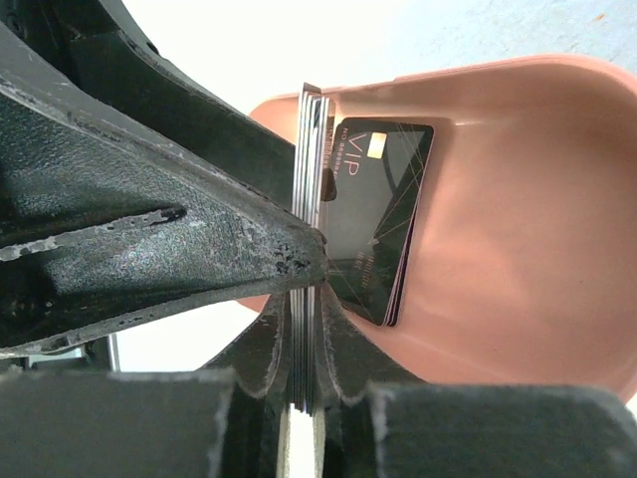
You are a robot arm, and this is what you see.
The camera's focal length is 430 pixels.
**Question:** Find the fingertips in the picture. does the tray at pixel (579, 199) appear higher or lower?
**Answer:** higher

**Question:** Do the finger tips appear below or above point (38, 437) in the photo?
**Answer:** above

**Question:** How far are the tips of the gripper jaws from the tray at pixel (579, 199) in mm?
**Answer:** around 93 millimetres

